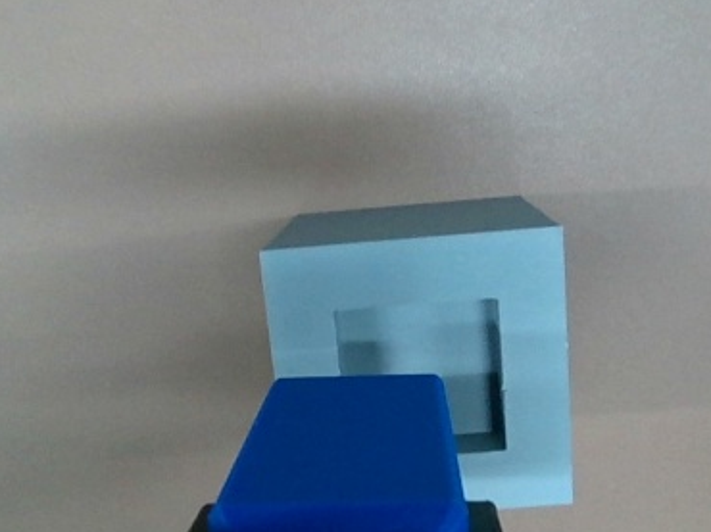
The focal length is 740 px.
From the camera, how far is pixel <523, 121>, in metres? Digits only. 0.29
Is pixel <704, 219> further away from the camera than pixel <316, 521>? Yep.
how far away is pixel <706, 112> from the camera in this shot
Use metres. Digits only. 0.28
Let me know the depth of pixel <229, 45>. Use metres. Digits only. 0.29
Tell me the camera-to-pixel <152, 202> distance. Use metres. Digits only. 0.30
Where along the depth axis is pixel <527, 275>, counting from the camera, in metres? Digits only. 0.22
